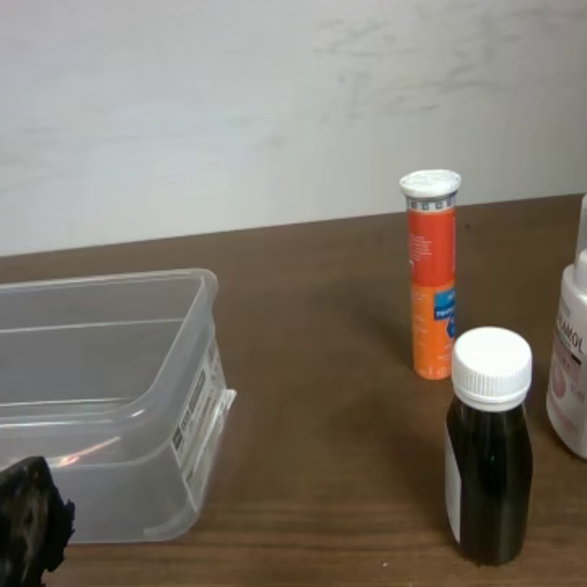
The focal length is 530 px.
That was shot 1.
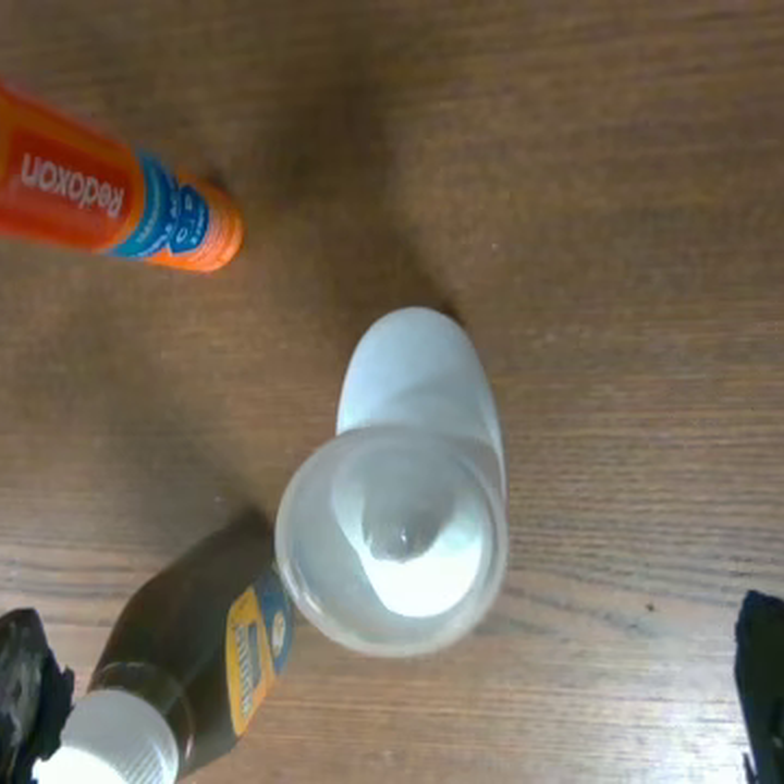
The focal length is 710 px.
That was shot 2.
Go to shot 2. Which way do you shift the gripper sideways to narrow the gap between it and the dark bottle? left
